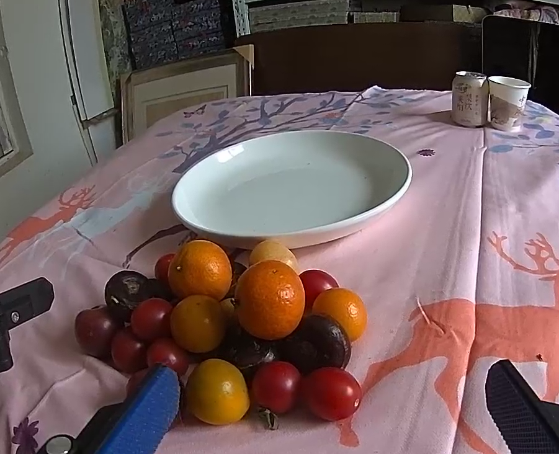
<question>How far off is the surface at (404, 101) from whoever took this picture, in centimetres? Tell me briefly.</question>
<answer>The distance from the camera to the surface at (404, 101) is 72.5 centimetres.</answer>
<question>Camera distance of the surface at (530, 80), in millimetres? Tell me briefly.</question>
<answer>The surface at (530, 80) has a depth from the camera of 1033 millimetres.</answer>
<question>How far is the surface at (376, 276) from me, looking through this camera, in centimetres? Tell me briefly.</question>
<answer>Looking through the camera, the surface at (376, 276) is about 29.7 centimetres away.</answer>
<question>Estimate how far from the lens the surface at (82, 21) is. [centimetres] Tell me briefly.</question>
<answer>Along the camera's viewing axis, the surface at (82, 21) is 135.2 centimetres out.</answer>
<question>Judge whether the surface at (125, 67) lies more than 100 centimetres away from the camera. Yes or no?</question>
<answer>Yes</answer>
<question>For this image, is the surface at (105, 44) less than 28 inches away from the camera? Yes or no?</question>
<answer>No</answer>
